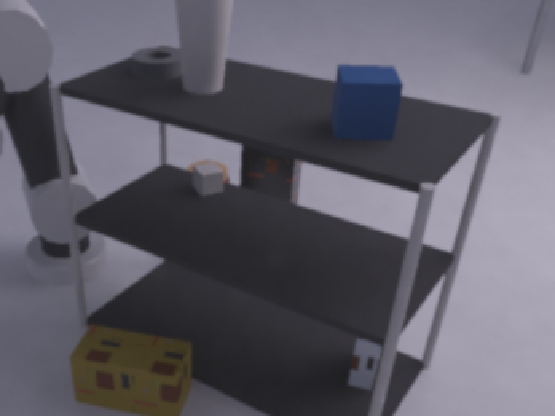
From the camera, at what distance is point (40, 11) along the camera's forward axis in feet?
8.535

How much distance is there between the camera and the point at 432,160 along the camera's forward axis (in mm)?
651

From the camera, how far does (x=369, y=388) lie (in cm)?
86.9

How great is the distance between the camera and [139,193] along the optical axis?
0.936 metres

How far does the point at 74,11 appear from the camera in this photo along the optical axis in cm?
261.9

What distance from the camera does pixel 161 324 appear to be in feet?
3.136

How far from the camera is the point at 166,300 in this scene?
1009 millimetres

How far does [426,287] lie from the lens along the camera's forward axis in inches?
30.67
